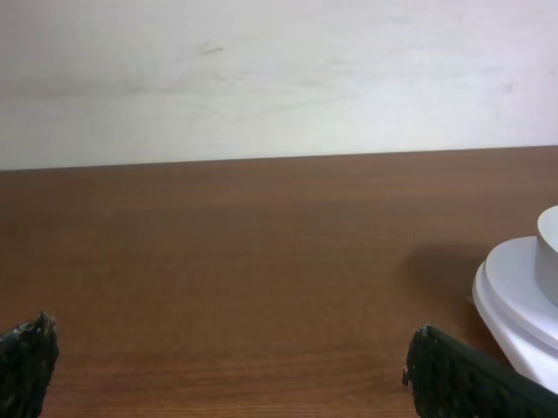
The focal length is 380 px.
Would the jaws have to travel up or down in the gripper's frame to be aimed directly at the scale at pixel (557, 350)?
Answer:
To aim directly at the scale at pixel (557, 350), the end effector must shift, in its own frame, down.
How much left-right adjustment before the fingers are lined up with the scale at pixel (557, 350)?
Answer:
21.2 cm to the right to line up with the scale at pixel (557, 350).
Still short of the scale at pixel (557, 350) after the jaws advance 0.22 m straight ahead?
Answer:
nope
